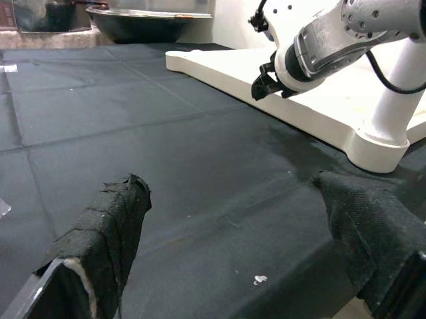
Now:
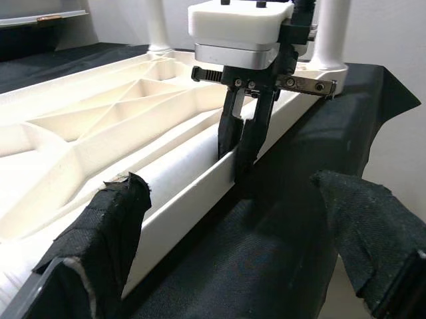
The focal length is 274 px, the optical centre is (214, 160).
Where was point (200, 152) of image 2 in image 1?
moved
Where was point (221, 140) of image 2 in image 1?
moved
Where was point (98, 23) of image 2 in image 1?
[217, 27]
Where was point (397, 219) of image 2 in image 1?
on the gripper
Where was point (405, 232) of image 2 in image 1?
on the gripper
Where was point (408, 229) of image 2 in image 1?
on the gripper
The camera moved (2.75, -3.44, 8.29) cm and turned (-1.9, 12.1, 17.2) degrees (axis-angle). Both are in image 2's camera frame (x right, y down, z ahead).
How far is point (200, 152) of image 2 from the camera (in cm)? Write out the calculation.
Same point in image 1: it moved, so can't triangulate
Depth ~ 20.7 cm
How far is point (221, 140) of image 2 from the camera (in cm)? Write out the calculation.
Same point in image 1: it moved, so can't triangulate
Depth ~ 21.6 cm
